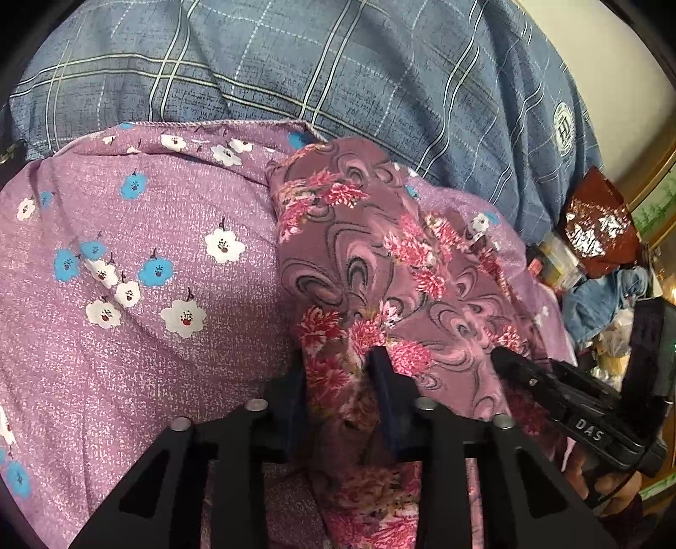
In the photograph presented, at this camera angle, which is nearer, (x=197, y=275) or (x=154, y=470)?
(x=154, y=470)

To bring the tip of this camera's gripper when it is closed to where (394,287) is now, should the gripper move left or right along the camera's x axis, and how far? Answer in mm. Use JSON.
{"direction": "right", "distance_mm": 27}

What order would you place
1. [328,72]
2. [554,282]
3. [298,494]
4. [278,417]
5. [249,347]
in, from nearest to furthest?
[278,417]
[298,494]
[249,347]
[328,72]
[554,282]

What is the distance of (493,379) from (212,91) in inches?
12.04

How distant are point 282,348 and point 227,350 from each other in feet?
0.100

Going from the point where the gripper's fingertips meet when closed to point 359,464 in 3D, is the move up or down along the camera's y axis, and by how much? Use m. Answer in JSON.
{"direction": "down", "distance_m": 0.038}

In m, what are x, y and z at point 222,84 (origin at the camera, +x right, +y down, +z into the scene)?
(-0.099, -0.172, 0.152)

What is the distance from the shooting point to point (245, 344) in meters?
0.129

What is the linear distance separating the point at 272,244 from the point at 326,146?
0.081m

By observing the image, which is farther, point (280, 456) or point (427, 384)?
point (427, 384)

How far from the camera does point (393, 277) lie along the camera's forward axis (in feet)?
0.427

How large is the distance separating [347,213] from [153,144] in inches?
6.33

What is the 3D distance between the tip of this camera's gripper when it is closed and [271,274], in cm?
6.7

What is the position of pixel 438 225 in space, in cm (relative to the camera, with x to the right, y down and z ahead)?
(9.6, -6.4, 24.1)

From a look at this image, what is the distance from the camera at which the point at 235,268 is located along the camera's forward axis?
0.482 ft

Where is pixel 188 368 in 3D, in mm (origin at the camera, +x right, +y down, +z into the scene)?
(-73, 38, 107)

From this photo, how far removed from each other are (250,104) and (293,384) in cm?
22.1

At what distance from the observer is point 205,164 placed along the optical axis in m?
0.163

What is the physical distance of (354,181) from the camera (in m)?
0.150

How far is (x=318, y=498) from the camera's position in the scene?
0.302 feet

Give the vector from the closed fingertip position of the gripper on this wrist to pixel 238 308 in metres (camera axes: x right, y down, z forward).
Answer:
(-0.057, -0.025, 0.007)

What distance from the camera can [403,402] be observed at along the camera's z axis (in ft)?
0.264

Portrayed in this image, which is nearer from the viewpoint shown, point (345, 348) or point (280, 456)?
point (280, 456)

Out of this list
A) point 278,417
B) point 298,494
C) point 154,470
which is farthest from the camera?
point 298,494

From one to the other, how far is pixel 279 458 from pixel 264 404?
0.064ft

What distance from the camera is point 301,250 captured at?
0.131 m

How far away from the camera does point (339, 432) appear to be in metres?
0.097
